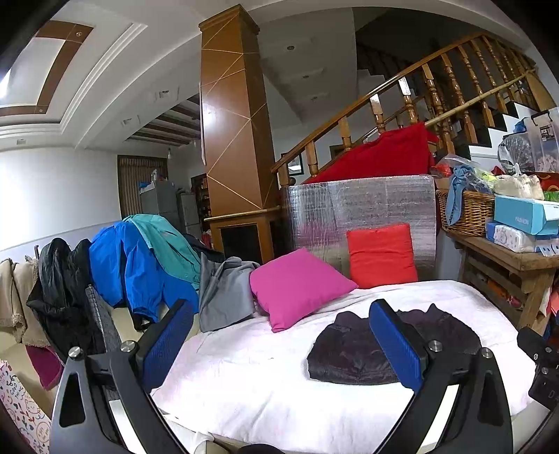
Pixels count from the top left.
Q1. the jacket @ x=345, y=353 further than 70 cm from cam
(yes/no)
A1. no

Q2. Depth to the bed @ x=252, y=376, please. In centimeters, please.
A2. ~52.3 cm

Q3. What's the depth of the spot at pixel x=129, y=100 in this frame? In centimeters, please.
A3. ~187.7 cm

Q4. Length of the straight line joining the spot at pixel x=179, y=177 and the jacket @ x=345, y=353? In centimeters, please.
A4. ~555.5 cm

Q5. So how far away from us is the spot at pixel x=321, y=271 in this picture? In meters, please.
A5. ~0.925 m

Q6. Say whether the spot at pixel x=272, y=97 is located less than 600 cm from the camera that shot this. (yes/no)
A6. yes

